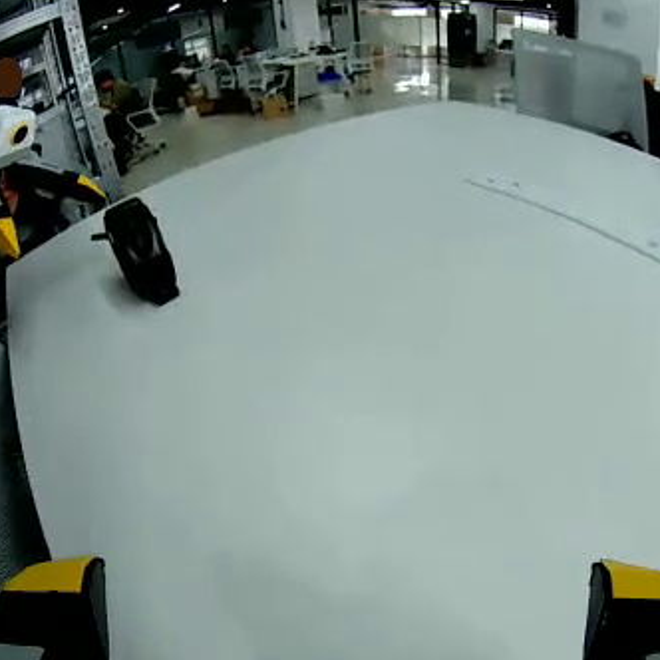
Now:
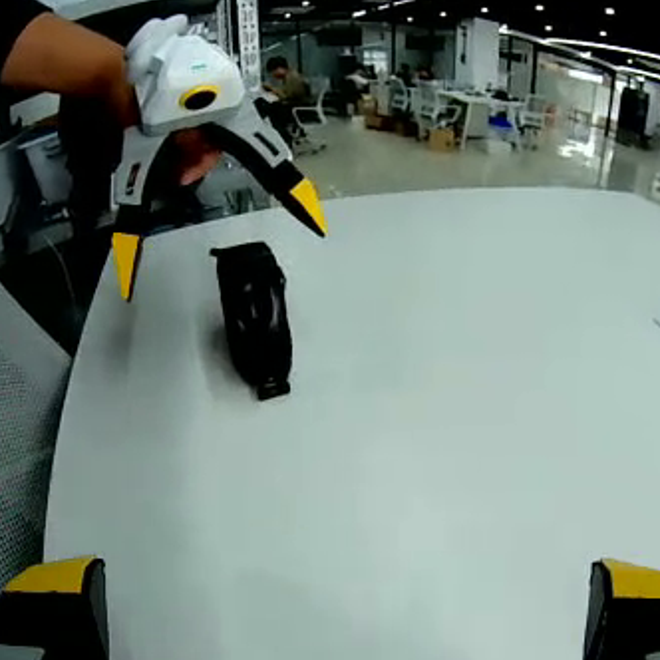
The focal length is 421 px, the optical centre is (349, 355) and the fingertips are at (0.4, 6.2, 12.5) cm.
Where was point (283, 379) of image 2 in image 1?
[173, 286]
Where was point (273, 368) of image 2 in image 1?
[163, 282]
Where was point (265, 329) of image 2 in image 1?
[150, 255]
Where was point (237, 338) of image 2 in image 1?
[132, 271]
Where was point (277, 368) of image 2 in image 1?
[166, 281]
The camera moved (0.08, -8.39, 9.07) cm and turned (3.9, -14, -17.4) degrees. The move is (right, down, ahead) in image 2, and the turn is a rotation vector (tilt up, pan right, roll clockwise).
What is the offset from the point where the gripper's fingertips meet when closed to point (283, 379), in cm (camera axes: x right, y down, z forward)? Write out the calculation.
Match in image 1: (173, 286)
Lens distortion: too large to triangulate
Depth by eye ≈ 29.9 cm
Right of the camera = (x - centre x) × depth / focal length = (283 - 349) × 29.9 / 421 = -4.7 cm
Down from the camera = (y - centre y) × depth / focal length = (379 - 355) × 29.9 / 421 = 1.7 cm
Offset = (right, down, depth) - fingertips = (-4.7, 1.7, 29.9) - (0.4, 6.2, 12.5) = (-5.1, -4.5, 17.4) cm
Is that point where the fingertips would close? no
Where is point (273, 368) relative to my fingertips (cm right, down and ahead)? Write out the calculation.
Match in image 1: (163, 282)
Lens distortion: too large to triangulate
Depth by eye ≈ 29.8 cm
Right of the camera = (x - centre x) × depth / focal length = (273 - 349) × 29.8 / 421 = -5.4 cm
Down from the camera = (y - centre y) × depth / focal length = (368 - 355) × 29.8 / 421 = 0.9 cm
Offset = (right, down, depth) - fingertips = (-5.4, 0.9, 29.8) - (0.4, 6.2, 12.5) = (-5.8, -5.3, 17.3) cm
Is that point where the fingertips would close? no
